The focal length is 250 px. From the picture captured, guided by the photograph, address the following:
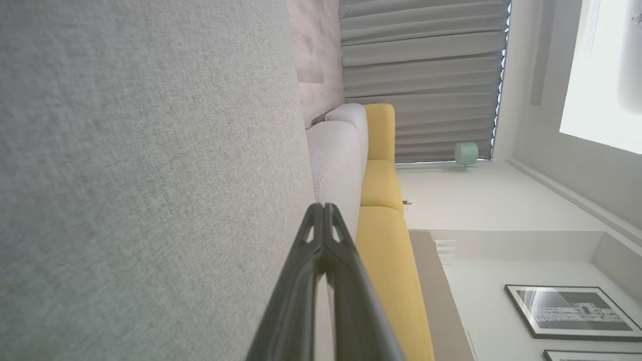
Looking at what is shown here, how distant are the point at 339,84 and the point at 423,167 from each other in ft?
5.289

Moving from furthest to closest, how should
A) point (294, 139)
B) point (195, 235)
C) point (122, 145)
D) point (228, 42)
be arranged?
1. point (294, 139)
2. point (228, 42)
3. point (195, 235)
4. point (122, 145)

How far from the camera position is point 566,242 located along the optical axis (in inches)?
69.86

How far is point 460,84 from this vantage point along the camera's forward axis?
315.4cm

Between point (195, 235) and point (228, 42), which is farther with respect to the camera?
point (228, 42)

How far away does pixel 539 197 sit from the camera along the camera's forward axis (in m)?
2.285

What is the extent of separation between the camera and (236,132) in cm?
18.4

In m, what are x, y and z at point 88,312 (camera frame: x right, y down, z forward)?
(-0.092, 0.047, 0.092)

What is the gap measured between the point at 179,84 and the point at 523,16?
397.3 centimetres

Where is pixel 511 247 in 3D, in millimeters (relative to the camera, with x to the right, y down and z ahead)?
(1500, 441, 1887)

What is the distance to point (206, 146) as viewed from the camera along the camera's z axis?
0.502 ft

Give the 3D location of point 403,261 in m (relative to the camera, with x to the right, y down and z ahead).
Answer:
(0.408, 0.346, 1.208)

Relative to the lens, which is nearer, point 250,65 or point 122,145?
point 122,145

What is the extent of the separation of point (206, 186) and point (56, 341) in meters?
0.094

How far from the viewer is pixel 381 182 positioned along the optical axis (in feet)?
7.022

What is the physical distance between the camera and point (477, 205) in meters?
2.267

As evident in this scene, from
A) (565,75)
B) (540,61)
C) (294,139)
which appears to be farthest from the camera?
(540,61)

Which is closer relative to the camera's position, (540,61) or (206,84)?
(206,84)

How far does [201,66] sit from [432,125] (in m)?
3.766

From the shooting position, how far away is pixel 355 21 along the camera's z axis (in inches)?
121.44

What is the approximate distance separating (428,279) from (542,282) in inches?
37.21

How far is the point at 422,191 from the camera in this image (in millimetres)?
2687

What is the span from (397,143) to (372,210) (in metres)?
2.231
